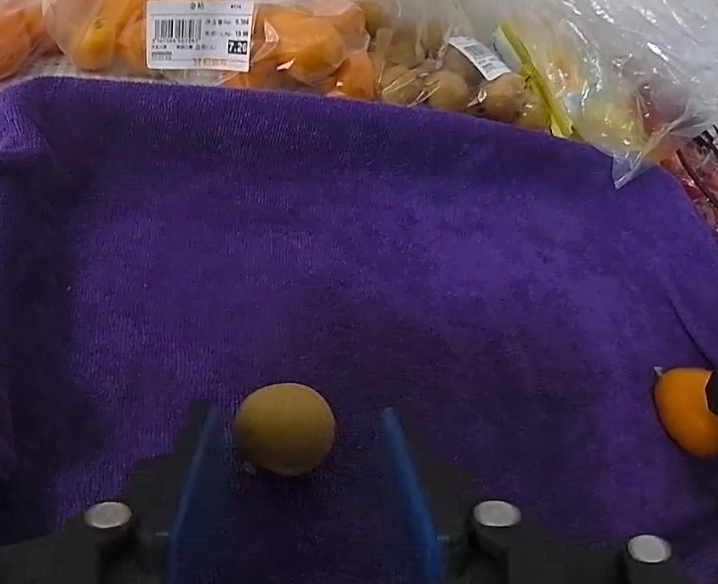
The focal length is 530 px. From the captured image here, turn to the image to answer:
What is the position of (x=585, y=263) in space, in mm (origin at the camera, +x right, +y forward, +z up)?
(112, 241, 14)

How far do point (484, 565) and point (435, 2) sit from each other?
0.890 feet

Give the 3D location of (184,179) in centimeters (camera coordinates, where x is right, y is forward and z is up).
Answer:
(-6.7, 19.0, 4.3)

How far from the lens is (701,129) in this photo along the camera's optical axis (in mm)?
189

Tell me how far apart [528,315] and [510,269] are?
24 mm

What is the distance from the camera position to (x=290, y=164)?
20.6 cm

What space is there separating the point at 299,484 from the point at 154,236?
100 mm

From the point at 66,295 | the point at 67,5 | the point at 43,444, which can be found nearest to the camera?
the point at 43,444

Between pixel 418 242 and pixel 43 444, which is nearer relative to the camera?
pixel 43 444

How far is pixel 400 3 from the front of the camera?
0.254 metres

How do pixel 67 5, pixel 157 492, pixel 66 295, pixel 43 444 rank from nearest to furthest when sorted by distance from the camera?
1. pixel 157 492
2. pixel 43 444
3. pixel 66 295
4. pixel 67 5

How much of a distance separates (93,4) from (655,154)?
0.287 m

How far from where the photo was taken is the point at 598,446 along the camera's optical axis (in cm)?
17.5

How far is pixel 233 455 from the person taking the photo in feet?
0.450

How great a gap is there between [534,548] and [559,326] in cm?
14.9

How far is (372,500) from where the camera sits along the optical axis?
14.2cm

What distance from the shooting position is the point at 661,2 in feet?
0.534

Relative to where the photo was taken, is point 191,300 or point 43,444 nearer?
point 43,444

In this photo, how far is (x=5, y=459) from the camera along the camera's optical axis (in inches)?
3.70

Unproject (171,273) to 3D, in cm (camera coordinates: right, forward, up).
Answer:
(-6.3, 16.9, 0.6)

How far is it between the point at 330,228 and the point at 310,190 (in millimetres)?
20

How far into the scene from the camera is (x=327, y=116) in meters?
0.203
